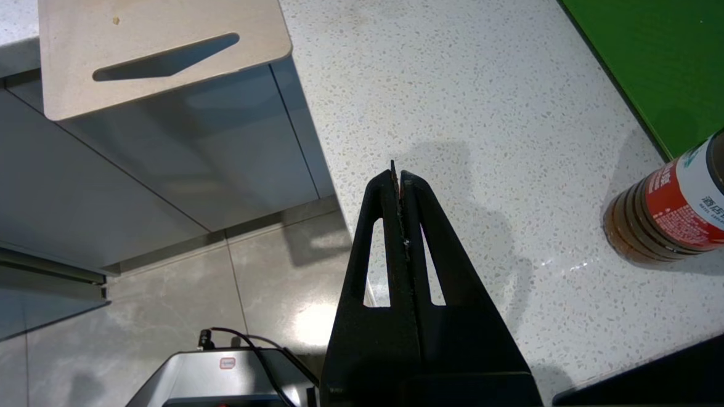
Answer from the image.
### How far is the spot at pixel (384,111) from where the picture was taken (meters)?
0.373 m

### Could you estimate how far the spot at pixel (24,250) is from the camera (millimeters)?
869 mm

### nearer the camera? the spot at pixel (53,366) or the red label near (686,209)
the red label near (686,209)

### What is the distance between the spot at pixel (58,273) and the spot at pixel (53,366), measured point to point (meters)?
0.310 m

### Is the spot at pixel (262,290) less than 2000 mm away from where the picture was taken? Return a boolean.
true

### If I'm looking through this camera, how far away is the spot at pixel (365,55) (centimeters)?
39.6 cm

